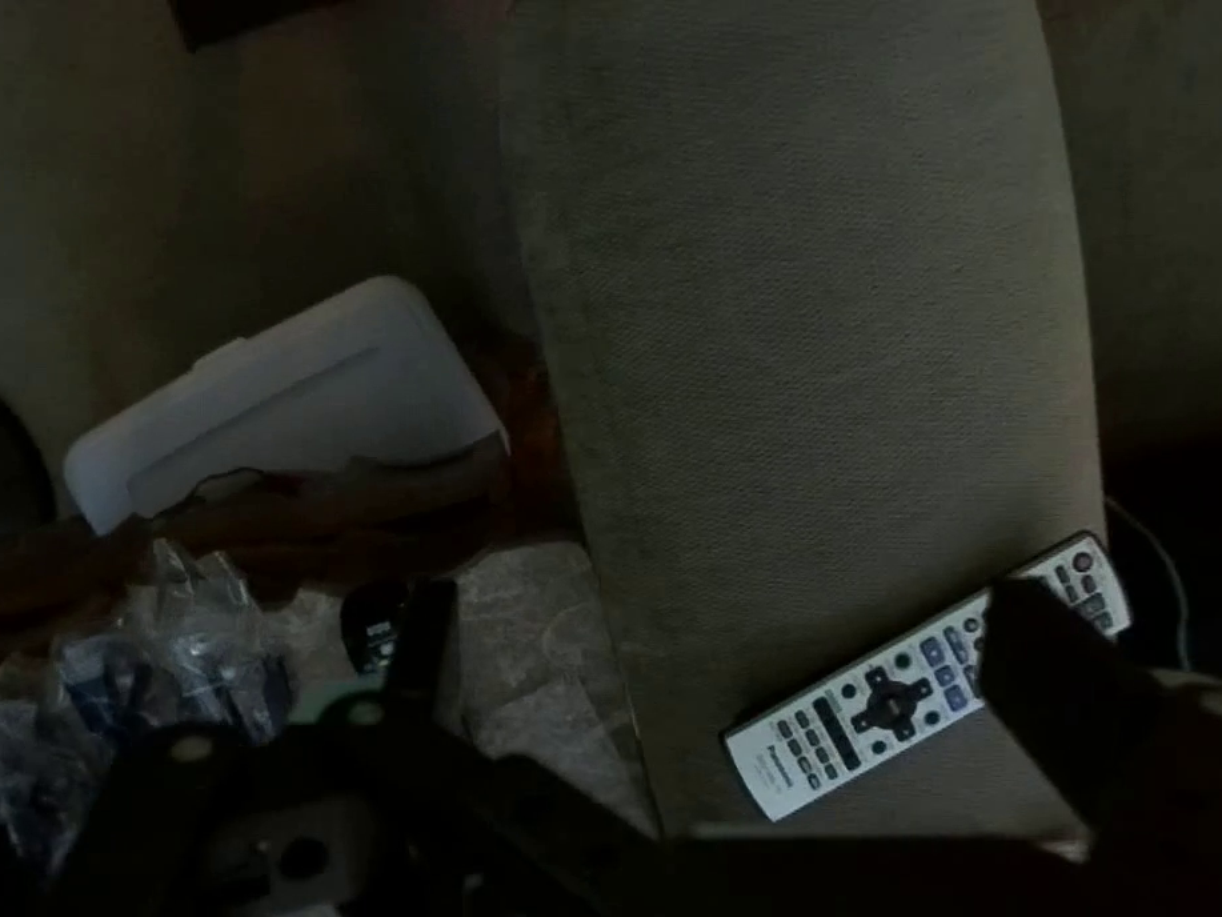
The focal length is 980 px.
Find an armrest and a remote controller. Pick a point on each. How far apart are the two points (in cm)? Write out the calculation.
Armrest: pixel (817, 333), depth: about 42.5 cm
Remote controller: pixel (870, 707), depth: about 46.0 cm
Gap in the image plane: about 17.4 cm
Depth gap = 46.0 - 42.5 = 3.5 cm
Distance = sqrt(gap in the image plane^2 + depth gap^2) = sqrt(17.4^2 + 3.5^2) = 17.7 cm
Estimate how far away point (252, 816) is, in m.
0.107
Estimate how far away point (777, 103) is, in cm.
40.0
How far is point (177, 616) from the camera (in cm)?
54.9
